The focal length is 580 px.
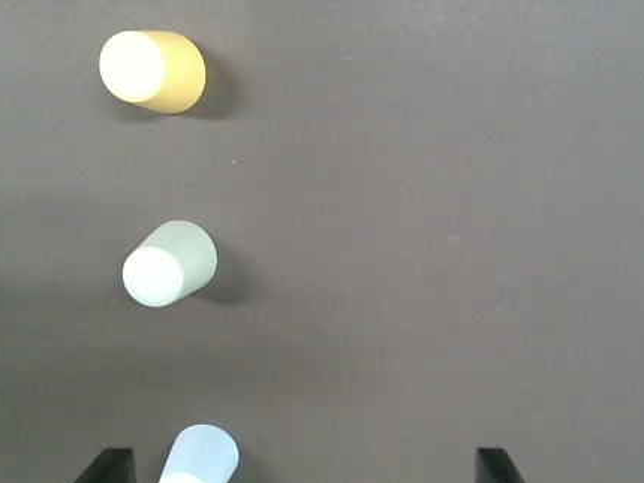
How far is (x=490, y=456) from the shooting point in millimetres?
142

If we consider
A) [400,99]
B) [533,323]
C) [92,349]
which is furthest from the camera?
[92,349]

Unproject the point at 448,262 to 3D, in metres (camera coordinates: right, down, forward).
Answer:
(0.128, 0.021, 0.584)

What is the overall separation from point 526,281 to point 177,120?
383 mm

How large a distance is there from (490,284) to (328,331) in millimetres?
174

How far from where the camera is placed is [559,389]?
0.604m

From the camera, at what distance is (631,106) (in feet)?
1.765

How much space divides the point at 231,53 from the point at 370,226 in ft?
0.699

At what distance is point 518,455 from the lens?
2.048 feet

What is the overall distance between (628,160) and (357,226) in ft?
0.875

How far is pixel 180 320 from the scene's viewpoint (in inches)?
24.42

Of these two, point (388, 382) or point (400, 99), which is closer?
point (400, 99)

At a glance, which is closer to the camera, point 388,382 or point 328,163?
point 328,163

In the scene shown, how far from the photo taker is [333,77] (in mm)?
553

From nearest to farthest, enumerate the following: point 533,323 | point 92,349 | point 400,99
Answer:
point 400,99
point 533,323
point 92,349

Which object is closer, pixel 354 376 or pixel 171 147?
pixel 171 147

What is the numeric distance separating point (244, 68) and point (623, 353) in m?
0.480

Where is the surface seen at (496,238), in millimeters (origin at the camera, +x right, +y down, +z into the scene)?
(173, -3, 575)

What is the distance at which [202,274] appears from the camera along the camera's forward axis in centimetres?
57.2

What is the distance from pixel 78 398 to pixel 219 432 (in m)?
0.165

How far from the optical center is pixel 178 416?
646 mm

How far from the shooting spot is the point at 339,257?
0.591 metres

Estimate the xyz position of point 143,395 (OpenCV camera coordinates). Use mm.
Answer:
(-200, 173, 643)
